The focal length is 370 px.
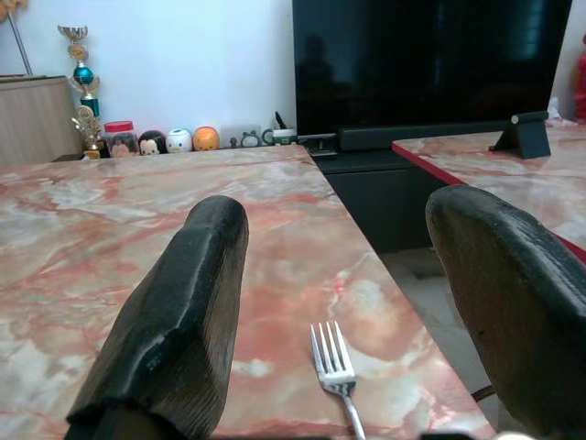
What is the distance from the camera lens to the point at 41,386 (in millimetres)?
256

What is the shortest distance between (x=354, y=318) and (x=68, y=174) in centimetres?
71.4

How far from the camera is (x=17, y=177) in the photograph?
763 millimetres

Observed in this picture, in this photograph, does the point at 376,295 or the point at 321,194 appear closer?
the point at 376,295

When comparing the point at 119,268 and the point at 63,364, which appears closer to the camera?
the point at 63,364

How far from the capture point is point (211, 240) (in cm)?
7.1

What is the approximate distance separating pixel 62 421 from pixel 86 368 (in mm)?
43

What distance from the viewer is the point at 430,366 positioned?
0.259m

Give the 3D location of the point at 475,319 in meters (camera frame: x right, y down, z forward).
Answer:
(0.041, 0.022, 0.082)

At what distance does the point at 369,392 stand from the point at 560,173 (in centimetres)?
58.6

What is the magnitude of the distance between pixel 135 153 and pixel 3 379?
123.5cm

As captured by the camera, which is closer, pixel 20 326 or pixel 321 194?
pixel 20 326

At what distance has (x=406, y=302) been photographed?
0.324 m

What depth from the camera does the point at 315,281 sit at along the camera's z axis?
0.362 metres

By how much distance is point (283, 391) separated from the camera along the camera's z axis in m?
0.245

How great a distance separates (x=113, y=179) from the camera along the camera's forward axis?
2.360 feet

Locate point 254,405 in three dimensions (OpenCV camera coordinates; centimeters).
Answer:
(-2.5, 11.9, 23.6)

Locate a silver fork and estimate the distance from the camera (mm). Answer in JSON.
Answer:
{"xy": [336, 368], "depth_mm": 258}
